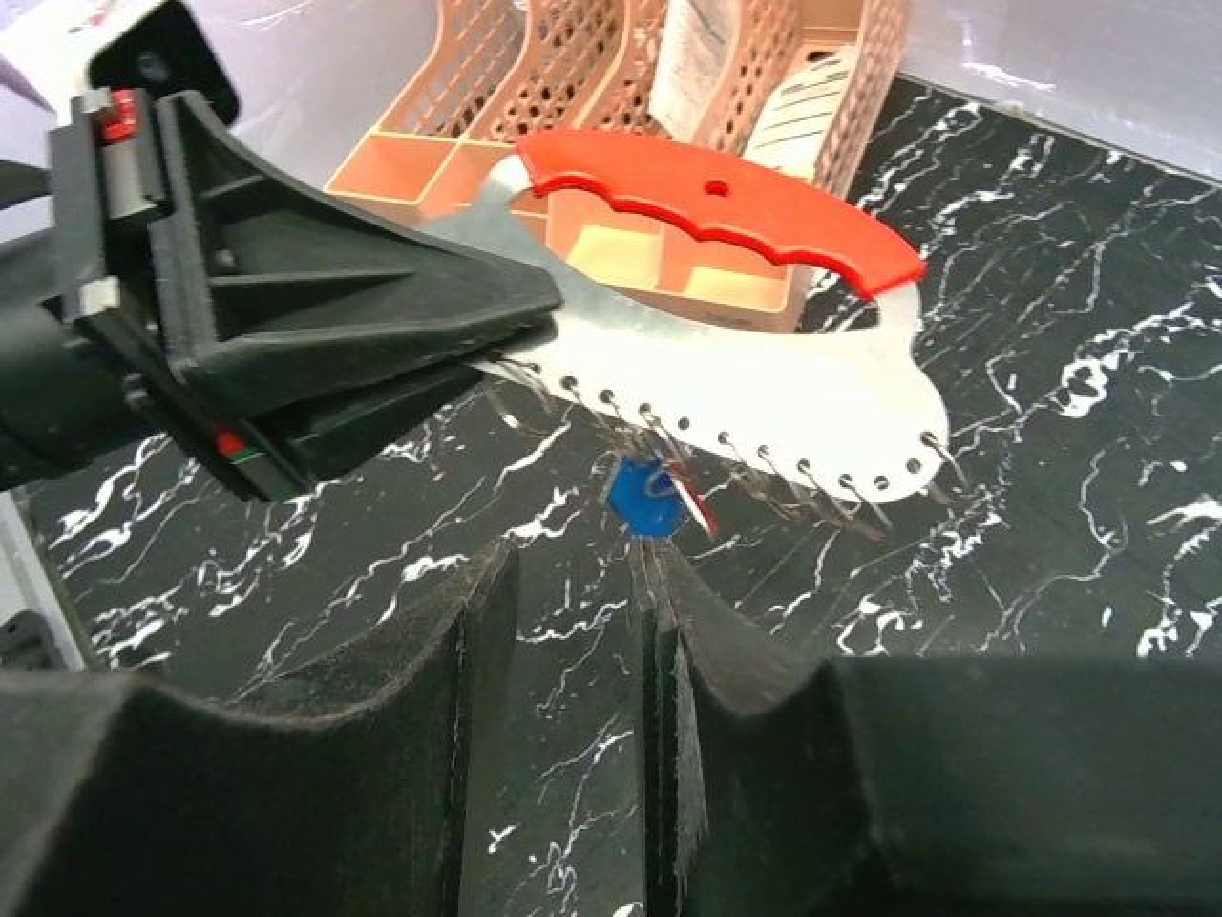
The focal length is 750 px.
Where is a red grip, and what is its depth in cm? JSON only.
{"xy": [722, 199], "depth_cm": 20.2}
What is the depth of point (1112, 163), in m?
0.49
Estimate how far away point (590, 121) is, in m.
0.51
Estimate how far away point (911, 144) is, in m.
0.54
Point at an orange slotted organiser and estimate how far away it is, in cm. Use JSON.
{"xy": [579, 71], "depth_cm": 62.0}
